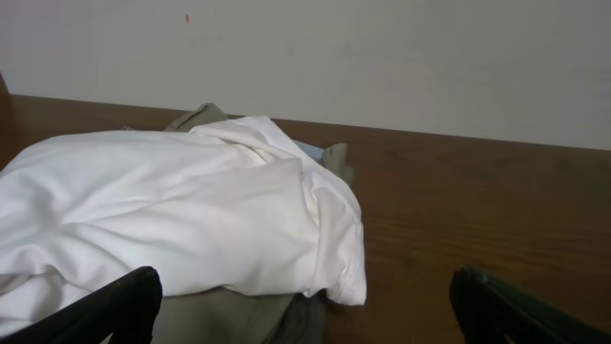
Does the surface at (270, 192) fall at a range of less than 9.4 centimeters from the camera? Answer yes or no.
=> no
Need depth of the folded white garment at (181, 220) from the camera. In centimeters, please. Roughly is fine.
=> 20 centimeters
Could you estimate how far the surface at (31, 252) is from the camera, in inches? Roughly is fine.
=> 6 inches
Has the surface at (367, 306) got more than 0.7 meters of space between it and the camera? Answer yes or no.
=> no
